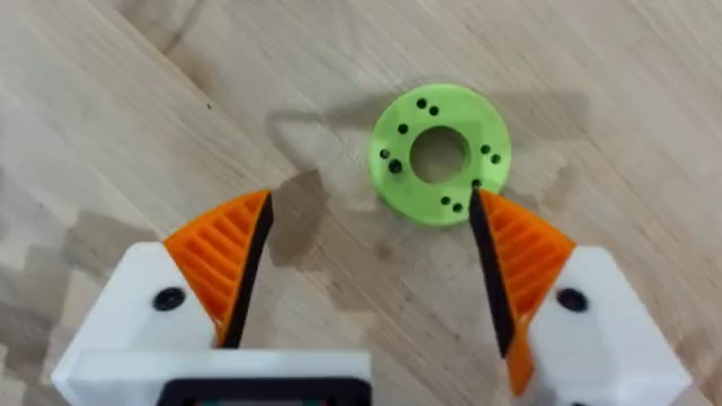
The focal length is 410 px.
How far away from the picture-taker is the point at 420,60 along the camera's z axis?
274mm

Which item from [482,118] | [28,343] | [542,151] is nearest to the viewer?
[482,118]

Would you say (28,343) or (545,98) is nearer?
(545,98)

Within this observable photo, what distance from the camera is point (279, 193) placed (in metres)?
0.28

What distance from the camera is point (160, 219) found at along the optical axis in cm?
28.9

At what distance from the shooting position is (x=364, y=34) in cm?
27.3

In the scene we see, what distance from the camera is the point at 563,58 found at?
0.27 m

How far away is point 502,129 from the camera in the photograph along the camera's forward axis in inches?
10.18

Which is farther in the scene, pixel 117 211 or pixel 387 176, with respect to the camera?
pixel 117 211

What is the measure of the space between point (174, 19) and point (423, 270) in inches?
9.42

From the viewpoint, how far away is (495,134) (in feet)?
0.85

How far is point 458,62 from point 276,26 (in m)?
0.12

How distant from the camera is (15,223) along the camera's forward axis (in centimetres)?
29.2

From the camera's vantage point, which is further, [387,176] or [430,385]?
[430,385]

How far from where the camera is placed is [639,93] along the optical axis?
0.27 m

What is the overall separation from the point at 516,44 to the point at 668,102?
10.9cm

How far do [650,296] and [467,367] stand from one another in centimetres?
13.6

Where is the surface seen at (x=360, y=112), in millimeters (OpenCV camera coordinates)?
(-4, -57, 278)

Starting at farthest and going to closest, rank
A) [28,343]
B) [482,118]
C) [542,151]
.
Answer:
1. [28,343]
2. [542,151]
3. [482,118]

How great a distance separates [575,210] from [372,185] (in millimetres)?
140

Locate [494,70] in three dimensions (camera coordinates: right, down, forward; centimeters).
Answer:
(8.5, -8.4, 27.4)

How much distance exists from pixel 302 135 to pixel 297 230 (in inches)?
2.59

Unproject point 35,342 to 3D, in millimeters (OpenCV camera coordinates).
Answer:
(-243, 107, 302)
